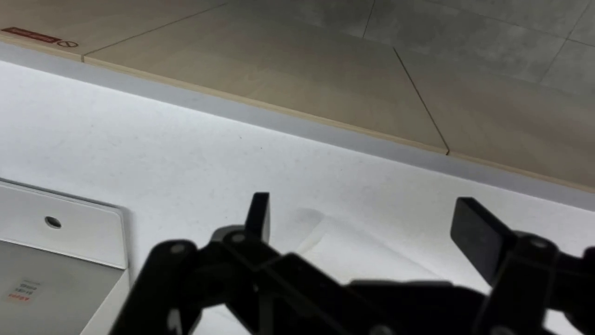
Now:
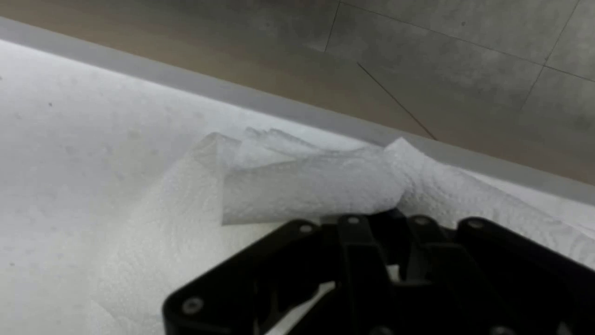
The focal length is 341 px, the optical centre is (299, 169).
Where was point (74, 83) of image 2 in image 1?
[275, 139]
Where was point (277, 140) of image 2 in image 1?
[366, 163]
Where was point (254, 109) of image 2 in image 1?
[355, 149]
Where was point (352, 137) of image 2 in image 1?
[400, 161]
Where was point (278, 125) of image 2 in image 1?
[366, 156]
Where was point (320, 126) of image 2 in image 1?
[385, 155]
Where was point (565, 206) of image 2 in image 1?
[503, 191]
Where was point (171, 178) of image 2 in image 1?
[315, 179]
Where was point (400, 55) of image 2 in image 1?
[433, 33]
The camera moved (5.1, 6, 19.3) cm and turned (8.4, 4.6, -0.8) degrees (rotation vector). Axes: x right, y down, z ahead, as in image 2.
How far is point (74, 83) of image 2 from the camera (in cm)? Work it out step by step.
Same point in image 1: (275, 139)
Lens distortion: small
Without the rotation = (275, 139) rotated by (-8.4, -4.6, 0.8) degrees = (247, 189)
Disparity in x = 247 - 74 = 173 px
Pixels from centre = 247 - 299 = -52 px
Depth = (focal length * move right - pixels from centre * move ahead) / disparity = (341 * 5.1 - (-52) * 19.3) / 173 = (1739.1 - (-1003.6)) / 173 = 2742.7 / 173 = 15.9 cm
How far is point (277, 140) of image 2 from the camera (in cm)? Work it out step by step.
Same point in image 1: (366, 163)
Lens distortion: small
Without the rotation = (366, 163) rotated by (-8.4, -4.6, 0.8) degrees = (338, 214)
Disparity in y = 214 - 140 = 74 px
Pixels from centre = 214 - 169 = 45 px
Depth = (focal length * move down - pixels from centre * move ahead) / disparity = (341 * 6 - 45 * 19.3) / 74 = (2046 - 868.5) / 74 = 1177.5 / 74 = 15.9 cm
